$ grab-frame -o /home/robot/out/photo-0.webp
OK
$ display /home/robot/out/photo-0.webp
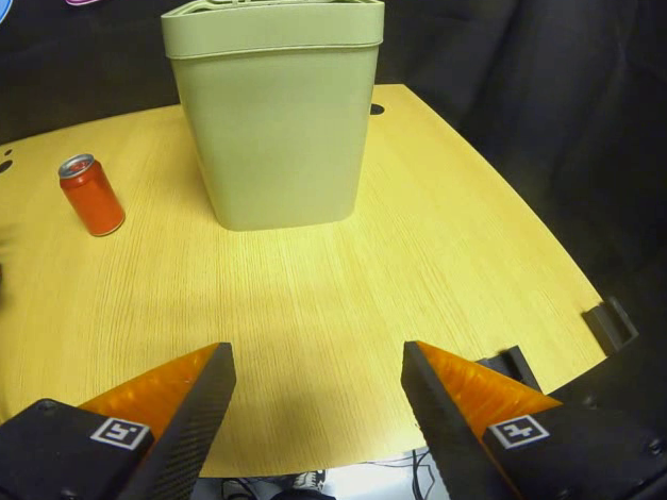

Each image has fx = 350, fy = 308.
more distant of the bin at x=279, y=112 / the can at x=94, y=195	The can.
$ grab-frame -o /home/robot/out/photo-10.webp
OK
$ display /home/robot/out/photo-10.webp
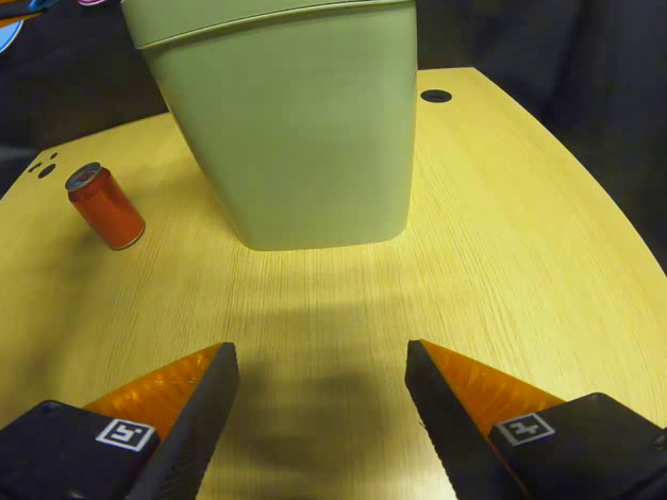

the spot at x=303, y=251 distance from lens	336 mm.
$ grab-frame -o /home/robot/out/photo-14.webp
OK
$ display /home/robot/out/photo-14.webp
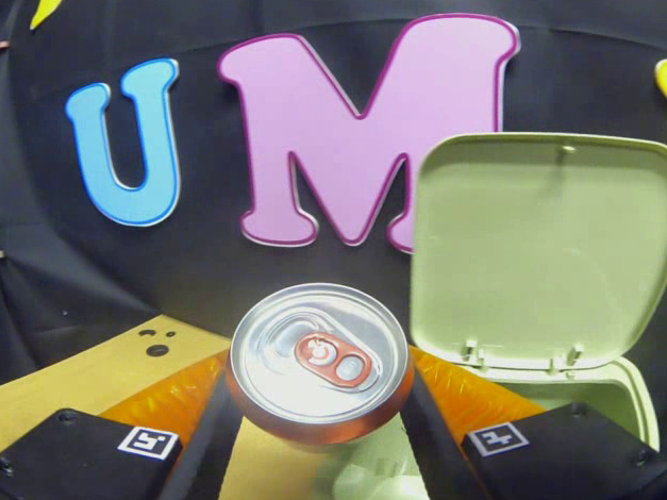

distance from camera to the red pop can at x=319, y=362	97 mm.
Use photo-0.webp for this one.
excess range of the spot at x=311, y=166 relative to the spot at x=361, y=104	46 mm.
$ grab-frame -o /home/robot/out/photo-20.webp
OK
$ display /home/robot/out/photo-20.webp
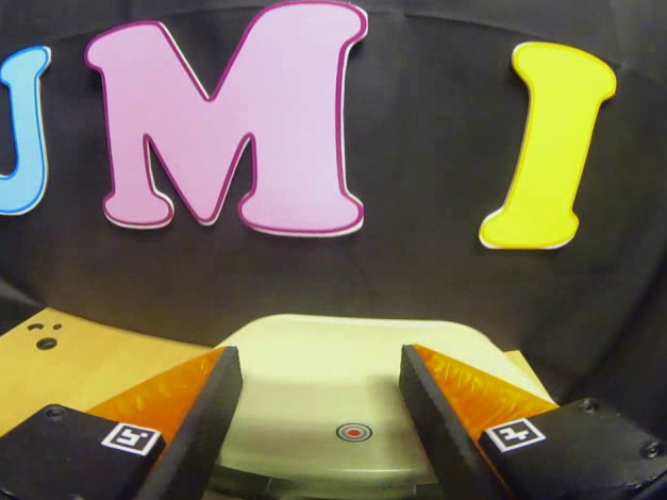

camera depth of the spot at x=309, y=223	402 mm.
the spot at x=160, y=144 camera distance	350 mm.
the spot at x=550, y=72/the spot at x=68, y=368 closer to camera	The spot at x=550, y=72.
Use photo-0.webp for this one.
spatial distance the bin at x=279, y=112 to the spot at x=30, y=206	508 mm.
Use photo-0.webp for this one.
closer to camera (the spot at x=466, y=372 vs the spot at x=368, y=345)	The spot at x=466, y=372.
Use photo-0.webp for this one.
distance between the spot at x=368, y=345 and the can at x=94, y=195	383 mm.
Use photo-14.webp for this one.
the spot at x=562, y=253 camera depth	185 mm.
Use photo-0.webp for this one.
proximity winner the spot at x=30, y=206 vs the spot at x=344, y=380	The spot at x=344, y=380.
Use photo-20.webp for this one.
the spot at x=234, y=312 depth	503 mm.
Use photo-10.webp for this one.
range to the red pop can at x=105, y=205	335 mm.
